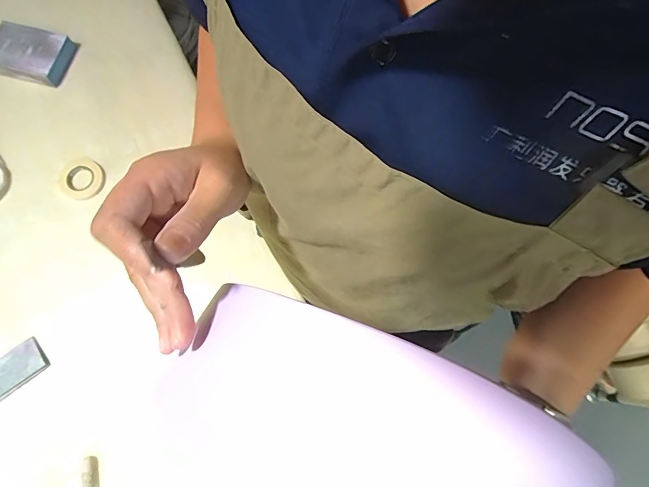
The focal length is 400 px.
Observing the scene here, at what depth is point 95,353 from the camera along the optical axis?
1.462 ft

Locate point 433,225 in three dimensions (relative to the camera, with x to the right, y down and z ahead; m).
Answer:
(0.046, -0.008, 0.177)

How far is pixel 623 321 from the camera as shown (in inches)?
12.61

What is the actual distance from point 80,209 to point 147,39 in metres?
0.27

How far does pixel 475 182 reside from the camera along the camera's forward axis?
16.3 cm

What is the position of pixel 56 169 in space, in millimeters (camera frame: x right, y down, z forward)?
(-347, -96, 484)

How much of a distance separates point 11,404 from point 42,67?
16.28 inches

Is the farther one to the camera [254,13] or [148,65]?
[148,65]

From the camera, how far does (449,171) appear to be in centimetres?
16.5

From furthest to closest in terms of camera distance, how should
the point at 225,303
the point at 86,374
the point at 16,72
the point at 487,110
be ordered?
the point at 16,72
the point at 86,374
the point at 225,303
the point at 487,110

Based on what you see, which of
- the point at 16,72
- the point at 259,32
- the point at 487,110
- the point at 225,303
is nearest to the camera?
the point at 487,110

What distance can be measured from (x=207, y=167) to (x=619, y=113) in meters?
0.17

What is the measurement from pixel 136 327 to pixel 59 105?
1.062 ft

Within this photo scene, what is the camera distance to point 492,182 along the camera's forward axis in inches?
6.38

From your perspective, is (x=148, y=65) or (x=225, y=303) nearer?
(x=225, y=303)

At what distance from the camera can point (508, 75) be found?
0.480ft

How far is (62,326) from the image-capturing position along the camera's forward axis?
0.44 meters

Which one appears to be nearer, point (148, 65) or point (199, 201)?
point (199, 201)

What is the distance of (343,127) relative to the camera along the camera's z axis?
17.6cm

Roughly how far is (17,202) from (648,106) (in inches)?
23.07

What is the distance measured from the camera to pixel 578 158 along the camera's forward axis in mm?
154

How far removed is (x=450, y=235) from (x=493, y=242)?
0.02 metres

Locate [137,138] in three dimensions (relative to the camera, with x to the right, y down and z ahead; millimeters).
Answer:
(-258, -144, 527)
